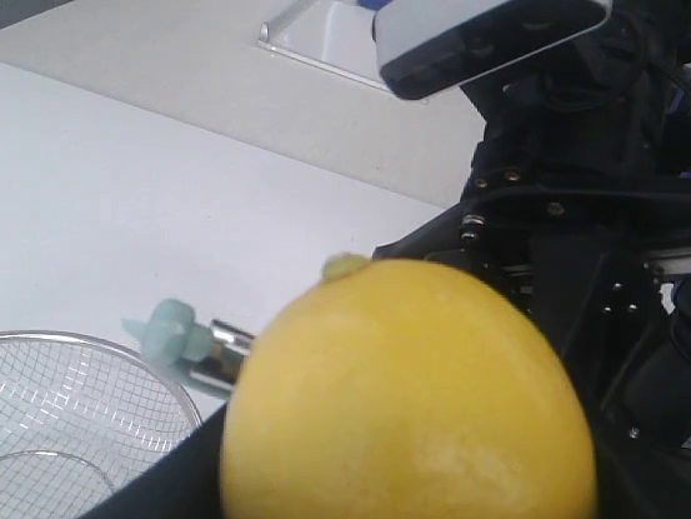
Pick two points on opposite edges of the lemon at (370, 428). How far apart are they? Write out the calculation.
Actual size ≈ 5.1 cm
Edges: (224, 428), (587, 428)
Size in the image = 587 - 224 = 363 px
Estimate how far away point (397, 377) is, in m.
0.078
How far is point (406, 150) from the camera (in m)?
0.876
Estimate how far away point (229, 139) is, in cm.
75.9
